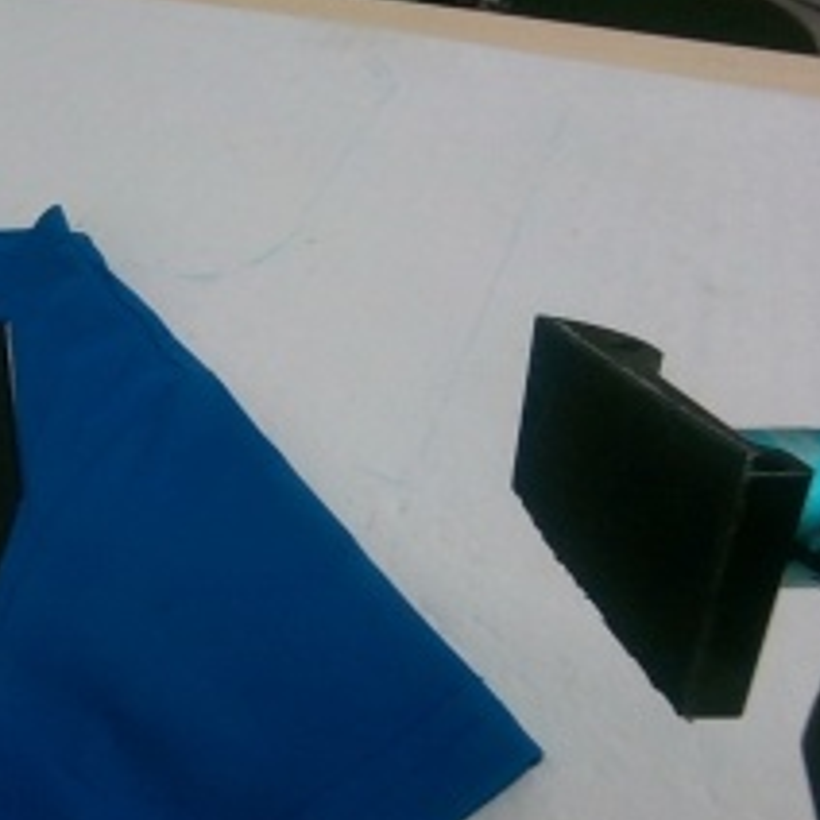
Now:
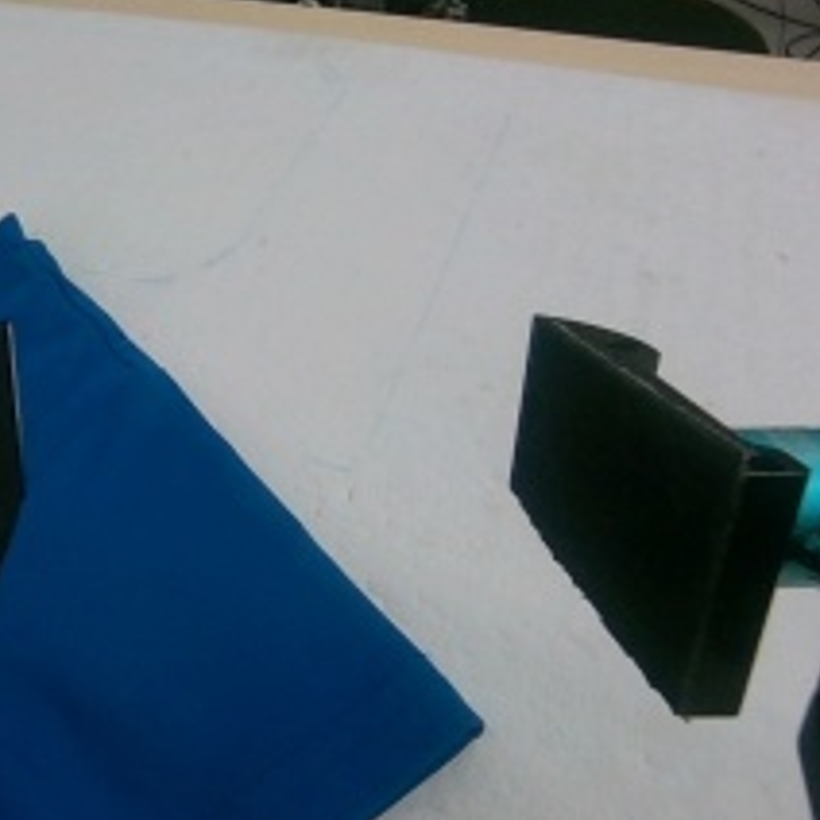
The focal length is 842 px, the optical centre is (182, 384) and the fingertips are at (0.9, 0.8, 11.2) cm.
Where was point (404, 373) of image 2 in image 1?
[457, 382]
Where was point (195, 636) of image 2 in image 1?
[244, 650]
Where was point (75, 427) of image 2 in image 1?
[121, 428]
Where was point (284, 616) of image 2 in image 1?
[336, 633]
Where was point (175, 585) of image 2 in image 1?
[224, 597]
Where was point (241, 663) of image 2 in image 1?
[292, 680]
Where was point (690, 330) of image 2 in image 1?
[755, 346]
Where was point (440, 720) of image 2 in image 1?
[497, 747]
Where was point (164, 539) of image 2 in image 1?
[212, 548]
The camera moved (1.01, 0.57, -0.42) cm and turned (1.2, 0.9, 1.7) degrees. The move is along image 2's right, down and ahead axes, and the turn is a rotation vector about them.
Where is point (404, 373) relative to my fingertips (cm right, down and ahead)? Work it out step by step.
Match in image 1: (457, 382)
Lens distortion: small
Without the rotation = (457, 382) rotated by (-1.2, -0.9, -1.7) degrees = (443, 392)
Shift in x = 443 - 404 = 39 px
Pixels from centre = 443 - 182 = 261 px
Depth = (focal length × move right - pixels from centre × move ahead) / shift = (842 × 1.01 - 261 × (-0.42)) / 39 = (850.42 - (-109.62)) / 39 = 960.04 / 39 = 24.6 cm
Right of the camera = (x - centre x) × depth / focal length = (404 - 182) × 24.6 / 842 = 6.5 cm
Down from the camera = (y - centre y) × depth / focal length = (373 - 384) × 24.6 / 842 = -0.3 cm
From the fingertips = (right, down, depth) - fingertips = (6.5, -0.3, 24.6) - (0.9, 0.8, 11.2) = (5.6, -1.1, 13.4) cm
Between the fingers? no
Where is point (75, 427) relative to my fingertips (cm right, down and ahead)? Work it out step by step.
Match in image 1: (121, 428)
Lens distortion: small
Without the rotation = (121, 428) rotated by (-1.2, -0.9, -1.7) degrees = (109, 448)
Shift in x = 109 - 75 = 34 px
Pixels from centre = 109 - 182 = -73 px
Depth = (focal length × move right - pixels from centre × move ahead) / shift = (842 × 1.01 - (-73) × (-0.42)) / 34 = (850.42 - 30.66) / 34 = 819.76 / 34 = 24.1 cm
Right of the camera = (x - centre x) × depth / focal length = (75 - 182) × 24.1 / 842 = -3.1 cm
Down from the camera = (y - centre y) × depth / focal length = (427 - 384) × 24.1 / 842 = 1.2 cm
From the fingertips = (right, down, depth) - fingertips = (-3.1, 1.2, 24.1) - (0.9, 0.8, 11.2) = (-4.0, 0.4, 12.9) cm
Between the fingers? no
